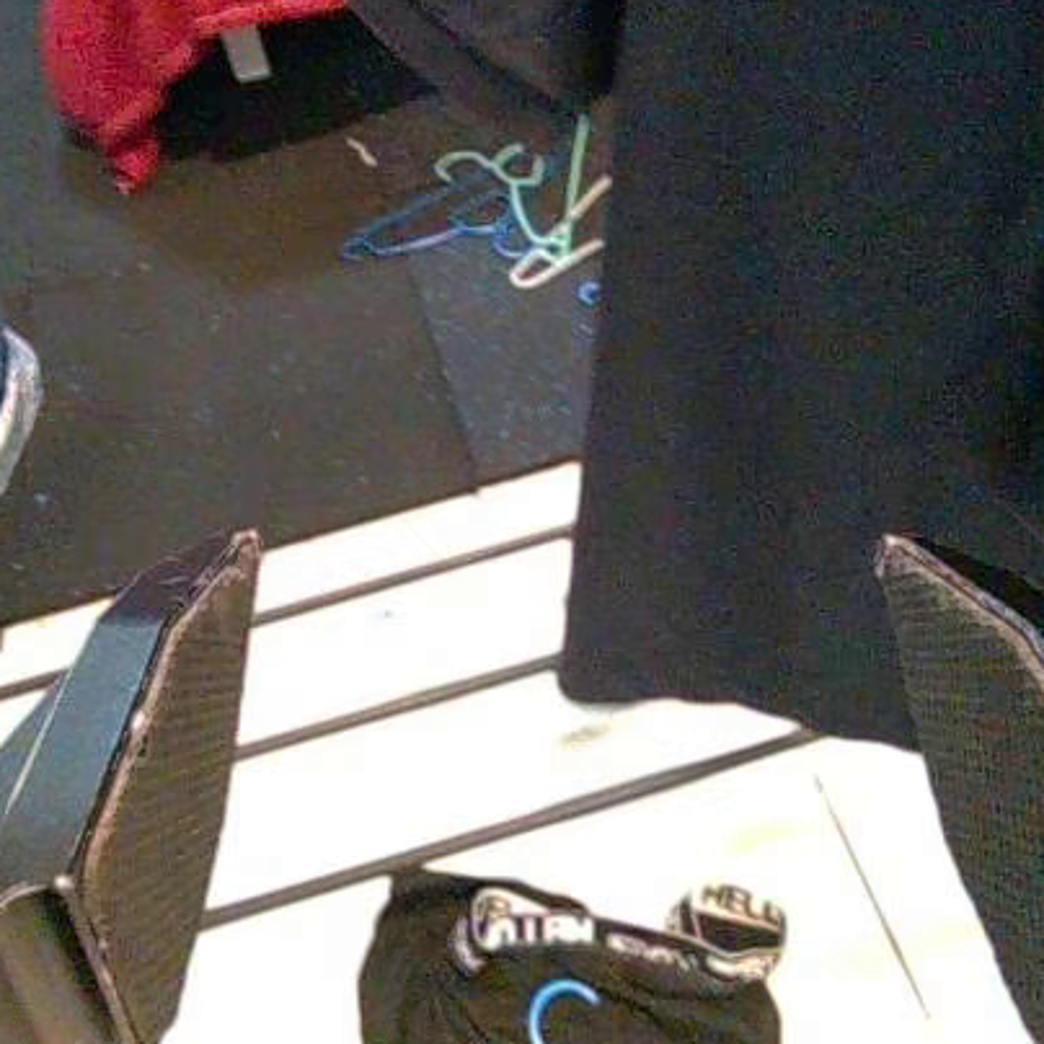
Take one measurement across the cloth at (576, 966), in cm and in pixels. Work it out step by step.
True size ≈ 26.0 cm
Edge pixels: (365, 966), (727, 966)
Apparent size = 727 - 365 = 362 px
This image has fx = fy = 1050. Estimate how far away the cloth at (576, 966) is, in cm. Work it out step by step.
Depth = focal length × true size / apparent size = 1050 × 26.0 / 362 = 75.4 cm
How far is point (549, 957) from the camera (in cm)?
74.6
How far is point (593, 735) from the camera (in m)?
0.85
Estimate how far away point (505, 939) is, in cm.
75.5
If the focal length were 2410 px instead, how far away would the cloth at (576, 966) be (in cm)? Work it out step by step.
Depth = focal length × true size / apparent size = 2410 × 26.0 / 362 = 173.1 cm
